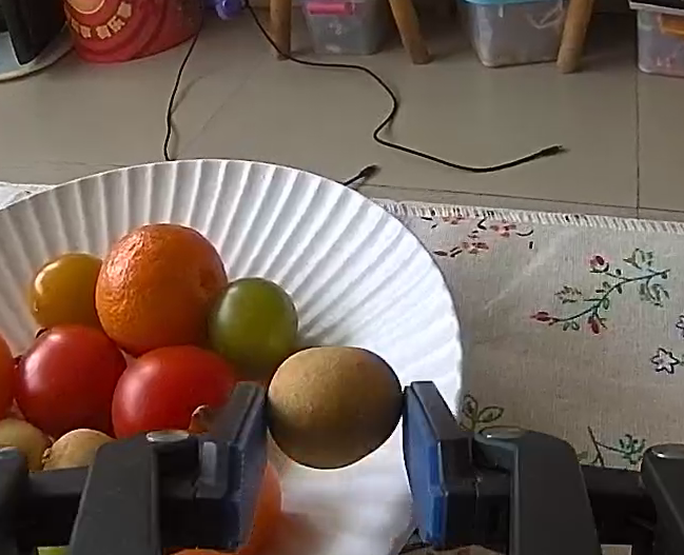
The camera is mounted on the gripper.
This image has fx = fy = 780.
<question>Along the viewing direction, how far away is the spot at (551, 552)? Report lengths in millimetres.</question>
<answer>70 millimeters</answer>
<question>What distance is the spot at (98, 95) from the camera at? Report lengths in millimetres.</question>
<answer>1189 millimeters</answer>
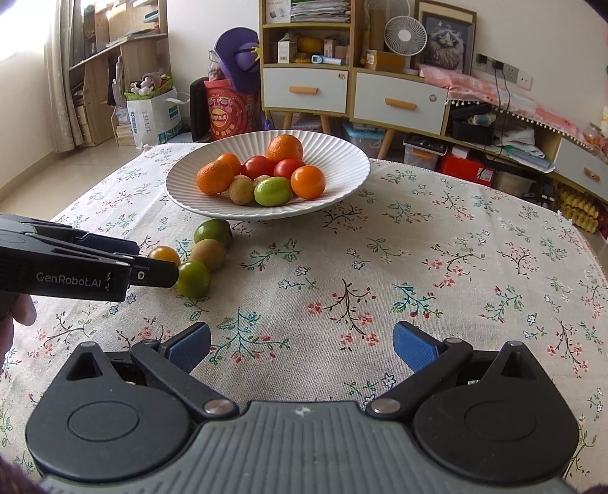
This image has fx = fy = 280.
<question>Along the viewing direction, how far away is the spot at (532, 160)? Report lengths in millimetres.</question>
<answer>788 millimeters</answer>
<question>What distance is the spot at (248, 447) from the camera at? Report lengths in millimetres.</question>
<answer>43 millimeters</answer>
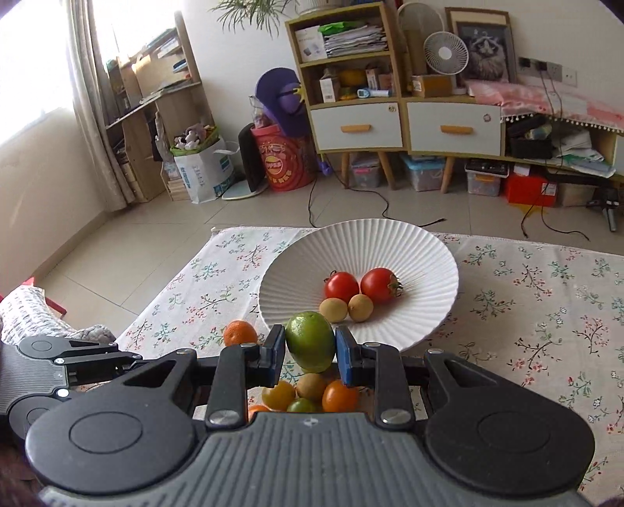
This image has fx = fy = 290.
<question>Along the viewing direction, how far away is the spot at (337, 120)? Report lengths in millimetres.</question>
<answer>1029 millimeters</answer>
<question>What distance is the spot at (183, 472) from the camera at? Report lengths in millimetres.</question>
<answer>38 millimeters</answer>
